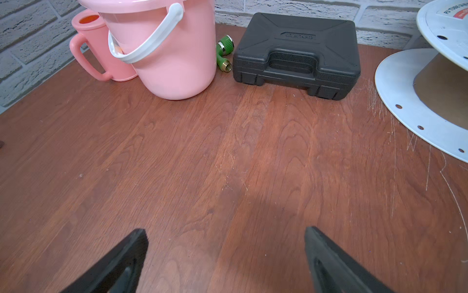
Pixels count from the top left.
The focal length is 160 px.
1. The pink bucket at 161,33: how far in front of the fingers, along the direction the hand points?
The gripper's remaining advance to be level with the pink bucket at 161,33 is 199 mm.
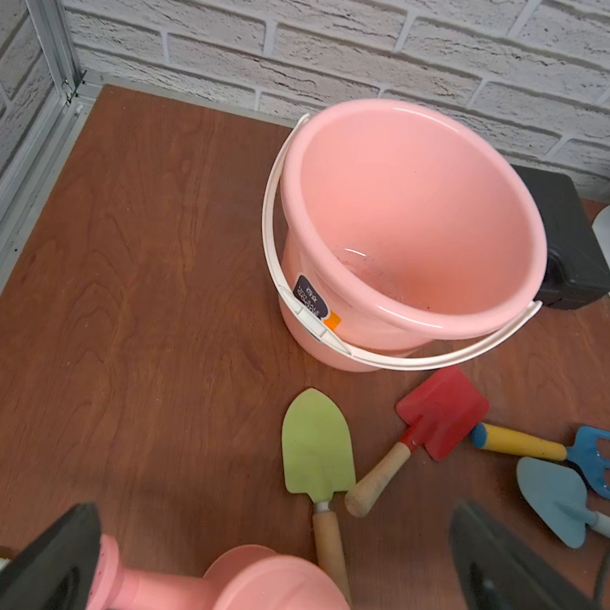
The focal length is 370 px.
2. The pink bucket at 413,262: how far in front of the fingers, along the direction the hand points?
The gripper's remaining advance to be level with the pink bucket at 413,262 is 337 mm.
